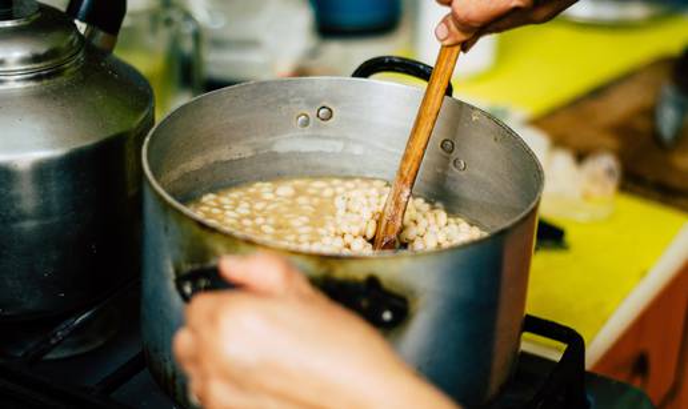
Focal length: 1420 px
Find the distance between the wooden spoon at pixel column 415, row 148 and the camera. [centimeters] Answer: 105.5 cm
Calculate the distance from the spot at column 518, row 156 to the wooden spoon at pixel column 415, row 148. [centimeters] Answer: 7.6 cm
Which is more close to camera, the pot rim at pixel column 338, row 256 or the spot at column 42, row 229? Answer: the pot rim at pixel column 338, row 256
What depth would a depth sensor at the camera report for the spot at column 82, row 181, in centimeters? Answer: 104.7 cm
